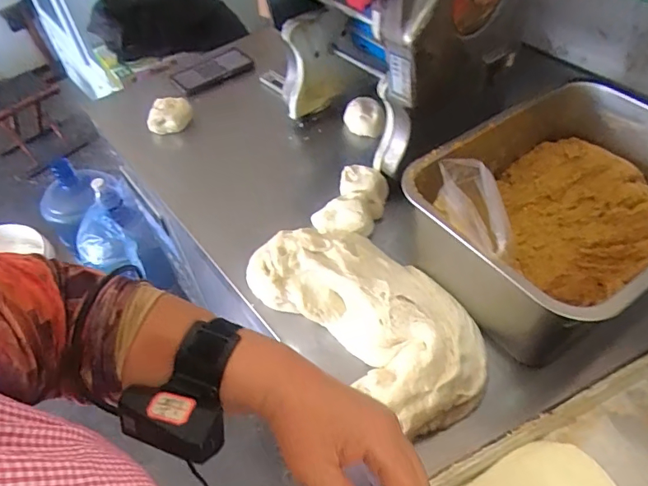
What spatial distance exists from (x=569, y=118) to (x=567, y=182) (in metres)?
0.092

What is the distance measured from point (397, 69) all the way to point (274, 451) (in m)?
1.023

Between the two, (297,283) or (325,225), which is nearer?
(297,283)

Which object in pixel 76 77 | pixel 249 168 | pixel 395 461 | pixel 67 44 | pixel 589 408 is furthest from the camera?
pixel 76 77

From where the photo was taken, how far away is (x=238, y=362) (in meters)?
0.317

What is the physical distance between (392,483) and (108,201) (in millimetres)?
1177

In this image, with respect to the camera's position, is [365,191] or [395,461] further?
[365,191]

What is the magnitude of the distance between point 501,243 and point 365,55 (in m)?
0.505

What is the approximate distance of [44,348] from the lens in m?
0.292

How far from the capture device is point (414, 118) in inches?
25.44

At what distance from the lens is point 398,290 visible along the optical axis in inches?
22.62

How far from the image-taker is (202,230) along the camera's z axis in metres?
0.997

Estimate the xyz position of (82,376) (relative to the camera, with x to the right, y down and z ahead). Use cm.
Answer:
(-16.8, 9.3, 32.3)

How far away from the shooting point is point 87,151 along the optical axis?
82.66 inches

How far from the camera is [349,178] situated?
2.432 ft

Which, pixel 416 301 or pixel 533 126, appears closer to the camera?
pixel 416 301

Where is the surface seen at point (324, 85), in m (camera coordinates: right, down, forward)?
(0.000, -0.288, 0.887)

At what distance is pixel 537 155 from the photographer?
69.7 centimetres

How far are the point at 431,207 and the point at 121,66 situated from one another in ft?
3.339

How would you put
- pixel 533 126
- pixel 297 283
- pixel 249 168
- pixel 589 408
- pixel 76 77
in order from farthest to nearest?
pixel 76 77
pixel 249 168
pixel 533 126
pixel 297 283
pixel 589 408

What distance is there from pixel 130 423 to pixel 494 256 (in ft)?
1.148

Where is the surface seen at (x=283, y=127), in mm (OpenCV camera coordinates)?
(-77, -220, 912)

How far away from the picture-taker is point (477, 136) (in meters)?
0.605
